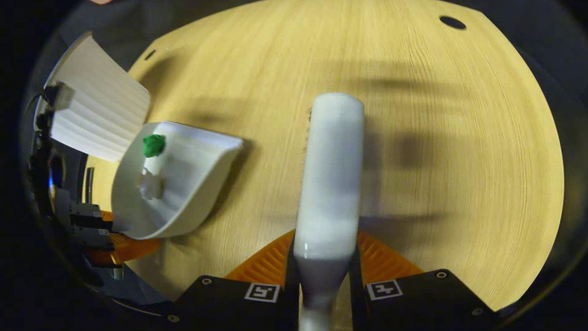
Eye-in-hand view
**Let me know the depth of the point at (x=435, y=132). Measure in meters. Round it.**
0.15 meters

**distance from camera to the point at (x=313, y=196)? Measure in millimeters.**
116 millimeters

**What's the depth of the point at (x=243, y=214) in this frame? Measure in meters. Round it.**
0.18 meters

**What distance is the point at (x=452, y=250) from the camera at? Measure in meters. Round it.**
0.12 meters

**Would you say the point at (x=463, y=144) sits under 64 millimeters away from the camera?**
no

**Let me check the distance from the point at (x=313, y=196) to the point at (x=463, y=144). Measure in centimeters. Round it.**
15 centimeters

